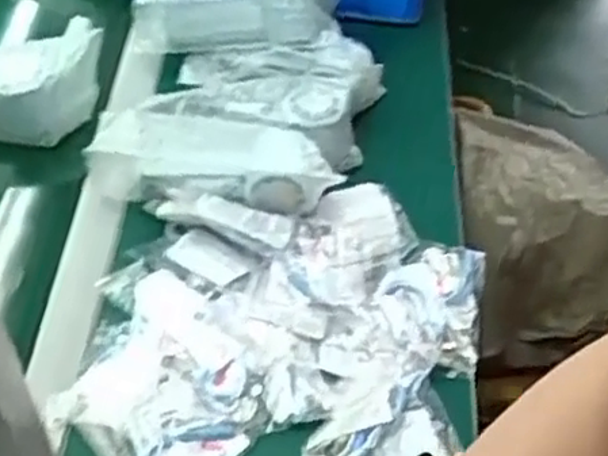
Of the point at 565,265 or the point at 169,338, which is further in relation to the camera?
the point at 565,265

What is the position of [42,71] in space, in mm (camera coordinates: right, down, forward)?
(-239, -143, 804)

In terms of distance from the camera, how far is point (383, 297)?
0.688m

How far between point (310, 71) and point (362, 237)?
0.572 feet

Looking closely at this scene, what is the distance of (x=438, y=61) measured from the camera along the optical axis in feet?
3.443

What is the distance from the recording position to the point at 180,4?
0.848m

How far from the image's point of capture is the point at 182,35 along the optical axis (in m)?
0.861

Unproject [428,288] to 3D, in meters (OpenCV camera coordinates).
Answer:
(0.103, 0.050, 0.711)

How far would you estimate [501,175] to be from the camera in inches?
52.61

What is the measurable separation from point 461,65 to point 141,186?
140.0 cm

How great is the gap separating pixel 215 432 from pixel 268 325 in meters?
0.093

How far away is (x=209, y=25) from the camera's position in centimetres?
85.1

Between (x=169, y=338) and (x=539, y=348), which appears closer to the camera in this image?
(x=169, y=338)

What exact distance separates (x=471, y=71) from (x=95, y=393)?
1544 mm

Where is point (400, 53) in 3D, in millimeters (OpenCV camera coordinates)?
(111, -201, 1009)

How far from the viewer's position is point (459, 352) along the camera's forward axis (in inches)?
26.58

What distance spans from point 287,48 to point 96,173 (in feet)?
0.770

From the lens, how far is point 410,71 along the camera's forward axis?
104.4cm

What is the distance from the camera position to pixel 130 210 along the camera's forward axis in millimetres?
740

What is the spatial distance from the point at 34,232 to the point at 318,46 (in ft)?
1.038

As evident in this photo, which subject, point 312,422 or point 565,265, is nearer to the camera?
point 312,422
